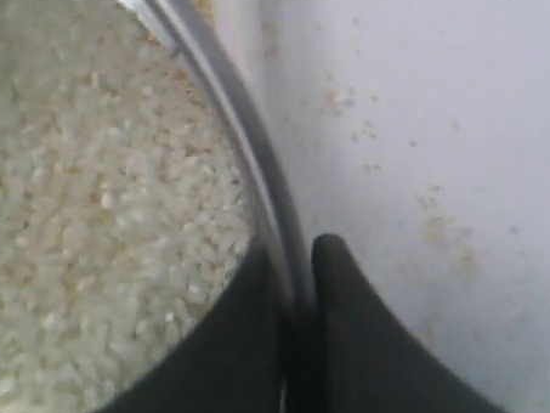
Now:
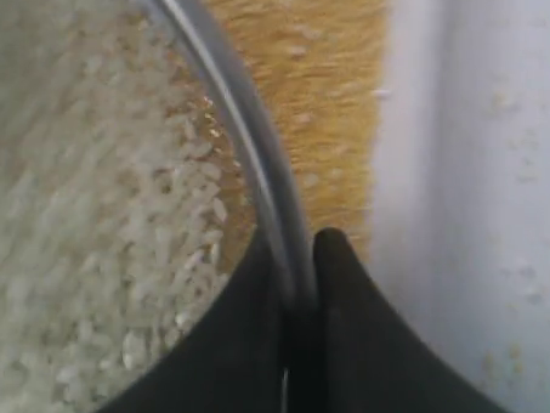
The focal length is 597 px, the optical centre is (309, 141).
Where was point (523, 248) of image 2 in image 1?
[379, 232]
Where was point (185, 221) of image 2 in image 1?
[13, 243]
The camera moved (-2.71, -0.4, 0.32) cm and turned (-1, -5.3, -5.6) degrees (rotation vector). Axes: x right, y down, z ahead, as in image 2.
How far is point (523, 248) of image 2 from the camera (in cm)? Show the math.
Same point in image 1: (379, 232)
Lens distortion: small
With the camera's turn undone = (379, 232) rotated by (1, 5.3, 5.6) degrees = (427, 232)
Parallax in x = 427 - 523 = -96 px
Pixels from centre = 427 - 309 = 118 px
Depth = (focal length * move right - pixels from centre * move ahead) / parallax = (597 * (-2.71) - 118 * 0.32) / (-96) = (-1617.87 - 37.76) / (-96) = -1655.63 / (-96) = 17.2 cm
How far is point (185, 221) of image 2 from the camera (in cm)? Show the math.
Same point in image 1: (13, 243)
Lens distortion: small
With the camera's turn undone = (13, 243) rotated by (1, 5.3, 5.6) degrees = (72, 203)
Parallax in x = 72 - 185 = -113 px
Pixels from centre = 72 - 309 = -237 px
Depth = (focal length * move right - pixels from centre * move ahead) / parallax = (597 * (-2.71) - (-237) * 0.32) / (-113) = (-1617.87 - (-75.84)) / (-113) = -1542.03 / (-113) = 13.6 cm
